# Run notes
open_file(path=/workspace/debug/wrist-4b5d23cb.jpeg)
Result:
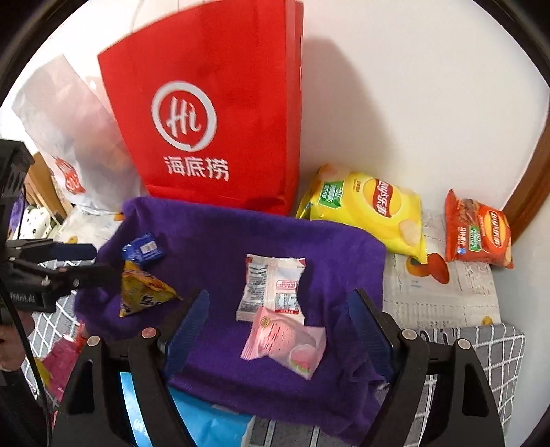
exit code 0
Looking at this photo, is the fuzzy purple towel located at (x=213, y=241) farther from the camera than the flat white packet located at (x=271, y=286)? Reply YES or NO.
YES
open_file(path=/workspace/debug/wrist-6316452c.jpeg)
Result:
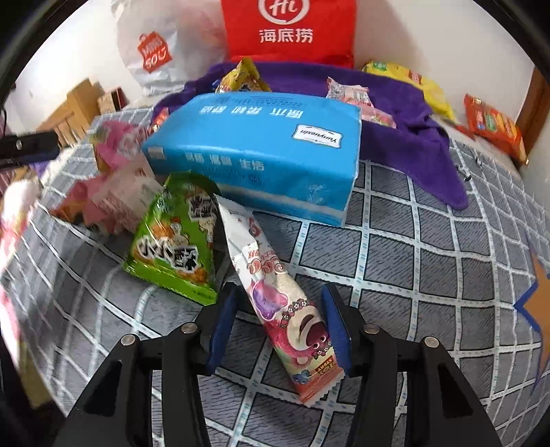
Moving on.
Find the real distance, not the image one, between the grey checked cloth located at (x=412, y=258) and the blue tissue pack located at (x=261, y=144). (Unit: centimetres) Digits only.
12.4
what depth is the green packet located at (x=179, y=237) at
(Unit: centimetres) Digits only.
10.6
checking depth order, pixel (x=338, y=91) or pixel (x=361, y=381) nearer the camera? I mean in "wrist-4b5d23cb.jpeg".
pixel (x=361, y=381)
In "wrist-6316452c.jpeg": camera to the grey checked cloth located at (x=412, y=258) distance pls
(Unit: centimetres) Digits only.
12.7
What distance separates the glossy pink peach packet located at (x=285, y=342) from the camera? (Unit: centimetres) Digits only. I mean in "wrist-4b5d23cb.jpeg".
17.4
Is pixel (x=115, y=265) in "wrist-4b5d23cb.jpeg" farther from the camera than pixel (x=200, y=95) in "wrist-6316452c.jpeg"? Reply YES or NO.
YES
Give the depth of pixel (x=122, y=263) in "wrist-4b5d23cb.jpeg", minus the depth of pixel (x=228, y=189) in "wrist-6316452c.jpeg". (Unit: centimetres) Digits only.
8.9
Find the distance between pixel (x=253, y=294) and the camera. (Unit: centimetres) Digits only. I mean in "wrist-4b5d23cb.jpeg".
20.7
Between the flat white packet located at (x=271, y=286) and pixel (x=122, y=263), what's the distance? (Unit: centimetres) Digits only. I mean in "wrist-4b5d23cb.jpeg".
20.9
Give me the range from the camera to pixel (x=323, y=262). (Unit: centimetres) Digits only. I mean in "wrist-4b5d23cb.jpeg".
23.5
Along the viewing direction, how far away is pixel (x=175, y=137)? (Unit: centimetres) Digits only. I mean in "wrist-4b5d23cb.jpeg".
20.0
